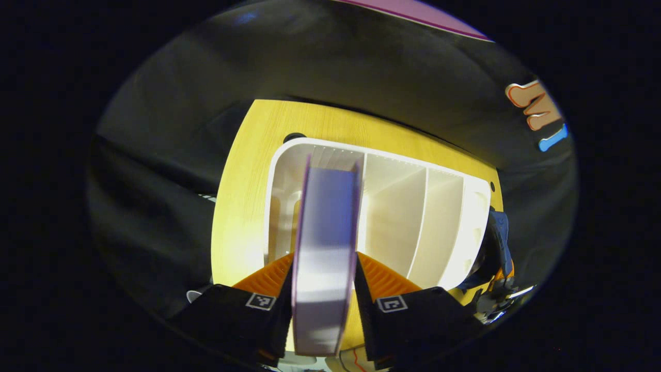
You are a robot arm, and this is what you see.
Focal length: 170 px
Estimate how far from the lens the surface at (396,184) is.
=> The surface at (396,184) appears at a camera distance of 251 mm.
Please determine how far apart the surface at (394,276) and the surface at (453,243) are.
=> A straight line from the surface at (394,276) to the surface at (453,243) would be 178 mm long.
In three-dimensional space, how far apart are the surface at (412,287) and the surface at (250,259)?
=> The surface at (412,287) and the surface at (250,259) sit about 287 mm from each other.
